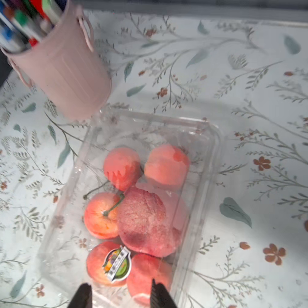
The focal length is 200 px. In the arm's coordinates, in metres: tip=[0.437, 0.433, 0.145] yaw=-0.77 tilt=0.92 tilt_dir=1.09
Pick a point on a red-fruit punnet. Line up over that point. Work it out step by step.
Red-fruit punnet: at (144, 214)
Spot straight below the gripper: (167, 284)
Error right in the picture ≈ -0.007 m
Error up in the picture ≈ 0.052 m
Picture right, in the arm's axes = (cos(yaw), sin(yaw)) = (cos(-0.77), sin(-0.77)) = (0.718, -0.696)
Picture up, in the arm's axes = (-sin(yaw), cos(yaw)) = (0.696, 0.718)
Move = error right * picture right + error up * picture up = -0.007 * (0.718, -0.696) + 0.052 * (0.696, 0.718) = (0.031, 0.042) m
New position = tip + move = (0.437, 0.433) + (0.031, 0.042) = (0.468, 0.475) m
Length of the move = sqrt(0.031^2 + 0.042^2) = 0.052 m
Already lined up (within 0.02 m)? 0.052 >= 0.02, so no
